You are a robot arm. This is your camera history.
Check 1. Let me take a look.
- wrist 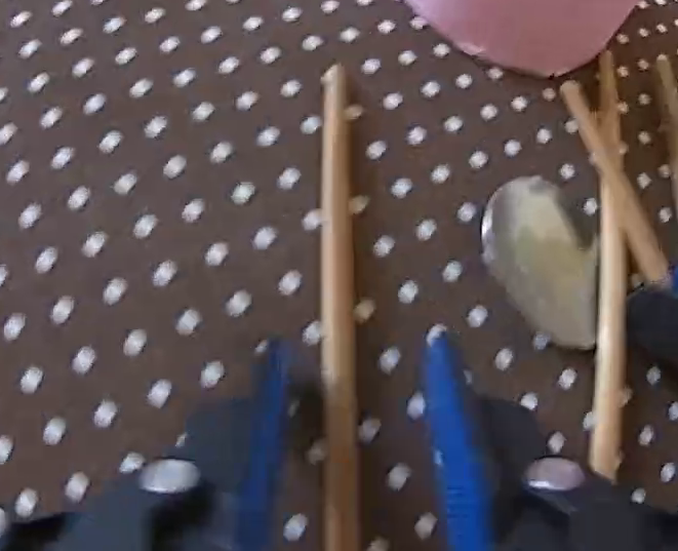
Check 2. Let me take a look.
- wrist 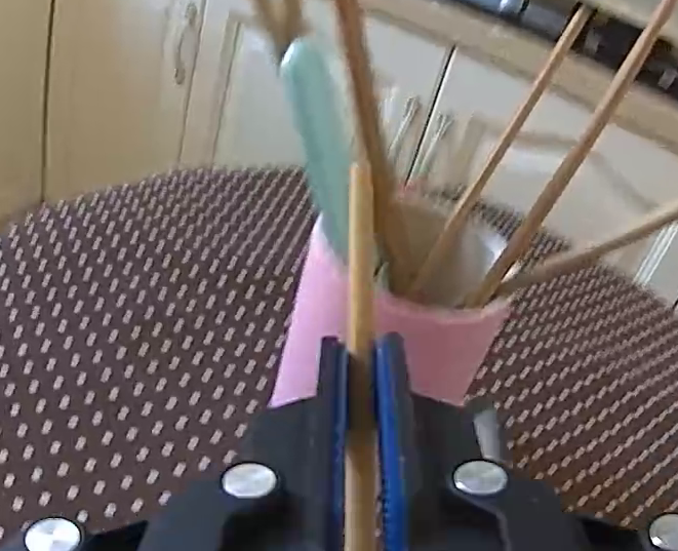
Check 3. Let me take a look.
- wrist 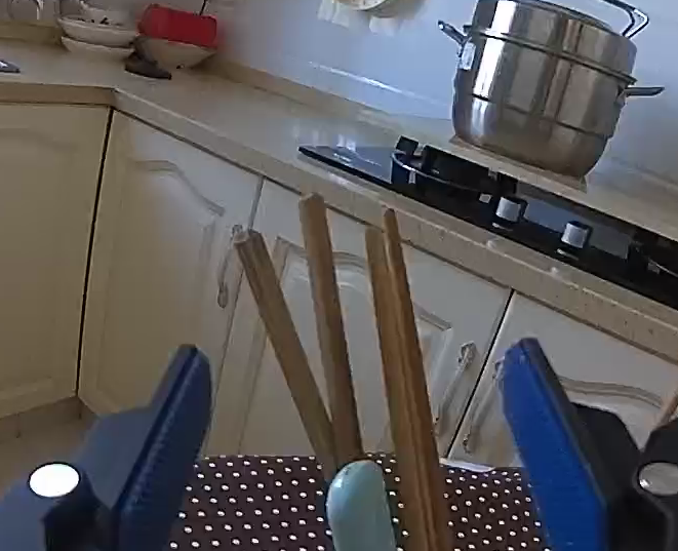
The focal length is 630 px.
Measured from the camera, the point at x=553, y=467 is 95 millimeters away.
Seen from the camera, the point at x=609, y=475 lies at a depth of 84 millimeters.
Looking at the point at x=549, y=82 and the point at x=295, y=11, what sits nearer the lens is the point at x=549, y=82.
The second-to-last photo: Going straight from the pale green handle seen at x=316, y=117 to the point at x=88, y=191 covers 1185 millimeters.
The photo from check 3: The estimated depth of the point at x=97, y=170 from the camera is 1127 millimeters.
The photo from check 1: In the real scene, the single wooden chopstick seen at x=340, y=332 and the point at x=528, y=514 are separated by 62 millimeters, point to point.
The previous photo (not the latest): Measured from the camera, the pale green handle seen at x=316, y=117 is 201 millimeters away.
